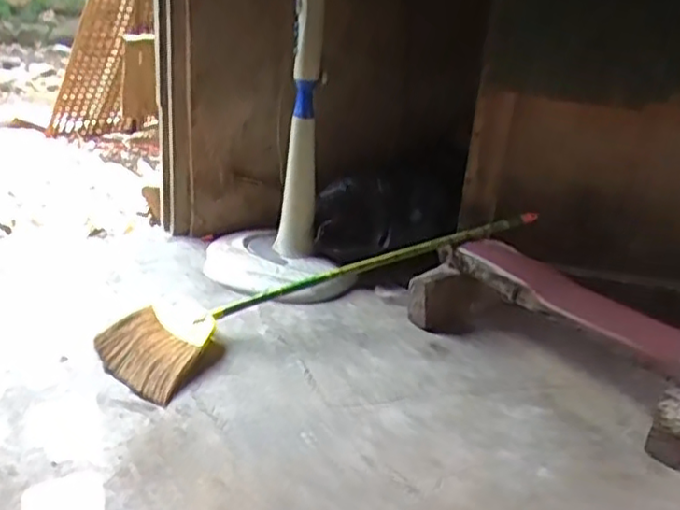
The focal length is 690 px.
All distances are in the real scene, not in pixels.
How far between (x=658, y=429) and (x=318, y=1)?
103.5 cm

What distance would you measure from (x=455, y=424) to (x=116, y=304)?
758 mm

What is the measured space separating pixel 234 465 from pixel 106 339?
42.5 centimetres

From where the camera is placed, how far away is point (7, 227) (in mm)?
1967

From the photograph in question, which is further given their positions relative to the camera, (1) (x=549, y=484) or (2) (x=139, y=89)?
(2) (x=139, y=89)

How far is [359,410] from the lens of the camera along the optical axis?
1.20 m

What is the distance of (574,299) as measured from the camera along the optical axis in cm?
131.1

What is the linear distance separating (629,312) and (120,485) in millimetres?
942

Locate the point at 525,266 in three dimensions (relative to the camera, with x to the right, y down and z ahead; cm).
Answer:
(36.6, 2.3, 135.8)

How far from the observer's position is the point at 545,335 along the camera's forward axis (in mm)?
1363

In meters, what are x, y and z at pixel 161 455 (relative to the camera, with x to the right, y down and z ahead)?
(-0.270, 0.303, 1.041)

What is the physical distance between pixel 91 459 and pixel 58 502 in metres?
0.10

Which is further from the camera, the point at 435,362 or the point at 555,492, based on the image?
the point at 435,362

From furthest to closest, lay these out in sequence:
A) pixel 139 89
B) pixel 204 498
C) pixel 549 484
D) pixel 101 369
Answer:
1. pixel 139 89
2. pixel 101 369
3. pixel 549 484
4. pixel 204 498

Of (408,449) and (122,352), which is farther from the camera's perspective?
(122,352)

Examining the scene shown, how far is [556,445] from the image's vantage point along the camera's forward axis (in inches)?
45.72

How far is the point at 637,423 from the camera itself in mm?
1204

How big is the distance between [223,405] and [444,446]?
1.227ft

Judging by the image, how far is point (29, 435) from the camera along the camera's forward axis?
3.457ft

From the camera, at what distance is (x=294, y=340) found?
1397mm

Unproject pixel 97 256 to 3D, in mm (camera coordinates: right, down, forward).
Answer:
(-634, 4, 1801)

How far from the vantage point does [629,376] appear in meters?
1.31

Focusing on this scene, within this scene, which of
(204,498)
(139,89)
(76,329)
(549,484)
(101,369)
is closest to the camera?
(204,498)
